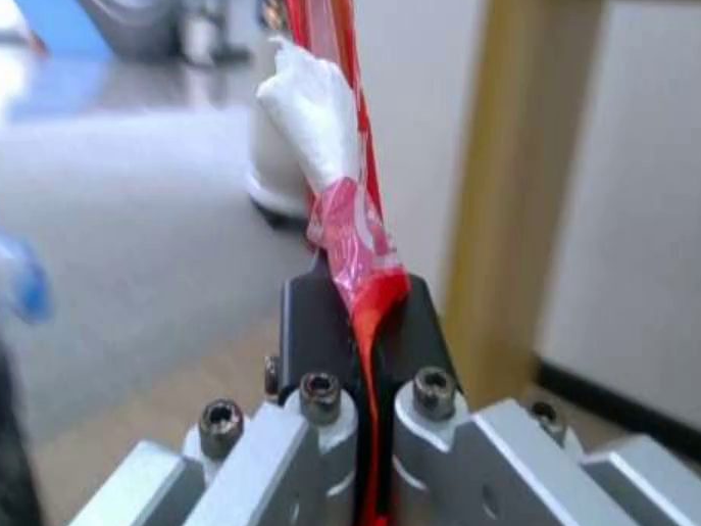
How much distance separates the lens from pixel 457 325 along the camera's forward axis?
51.5 centimetres

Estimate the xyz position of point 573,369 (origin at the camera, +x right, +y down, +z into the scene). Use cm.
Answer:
(45.9, 16.5, 107.8)

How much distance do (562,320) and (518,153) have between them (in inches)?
24.27

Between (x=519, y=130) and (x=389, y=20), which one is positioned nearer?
(x=519, y=130)

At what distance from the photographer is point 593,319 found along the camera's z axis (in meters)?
1.042

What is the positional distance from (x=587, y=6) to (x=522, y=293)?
11.08 inches

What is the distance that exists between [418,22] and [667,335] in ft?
2.250

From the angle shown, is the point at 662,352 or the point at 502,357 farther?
the point at 662,352

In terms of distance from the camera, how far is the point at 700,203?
0.917m

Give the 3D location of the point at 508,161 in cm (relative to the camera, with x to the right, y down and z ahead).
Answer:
(15.7, -7.6, 51.8)

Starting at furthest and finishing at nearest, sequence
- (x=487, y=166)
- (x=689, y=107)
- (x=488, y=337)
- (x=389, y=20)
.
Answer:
(x=389, y=20) → (x=689, y=107) → (x=488, y=337) → (x=487, y=166)

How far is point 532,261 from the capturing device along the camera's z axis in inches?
28.14

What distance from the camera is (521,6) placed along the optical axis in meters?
0.443

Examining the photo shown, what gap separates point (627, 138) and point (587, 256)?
0.180 meters

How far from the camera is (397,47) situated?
3.859 ft

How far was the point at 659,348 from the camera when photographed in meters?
0.987

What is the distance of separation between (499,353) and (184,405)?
48.2 centimetres

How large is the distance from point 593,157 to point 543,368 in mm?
336

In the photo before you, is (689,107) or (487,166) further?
(689,107)

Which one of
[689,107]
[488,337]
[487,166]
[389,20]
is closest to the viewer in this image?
[487,166]

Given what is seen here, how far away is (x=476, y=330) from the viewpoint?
559mm

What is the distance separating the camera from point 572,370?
42.40 inches

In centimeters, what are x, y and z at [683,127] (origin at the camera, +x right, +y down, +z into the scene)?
(56.8, -17.5, 91.1)
